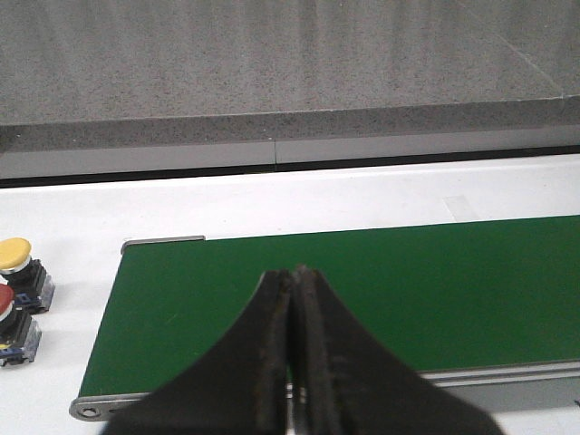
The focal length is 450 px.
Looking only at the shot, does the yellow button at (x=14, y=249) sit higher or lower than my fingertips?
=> higher
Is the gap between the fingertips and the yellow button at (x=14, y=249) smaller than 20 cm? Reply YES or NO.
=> NO
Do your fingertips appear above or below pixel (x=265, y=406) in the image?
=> above
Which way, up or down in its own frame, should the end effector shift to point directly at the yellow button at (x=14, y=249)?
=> down
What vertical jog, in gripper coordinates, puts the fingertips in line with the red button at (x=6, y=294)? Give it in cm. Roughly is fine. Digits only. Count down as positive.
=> 14
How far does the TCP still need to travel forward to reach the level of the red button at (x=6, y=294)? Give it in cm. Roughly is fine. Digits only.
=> 23
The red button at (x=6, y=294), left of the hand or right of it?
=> left
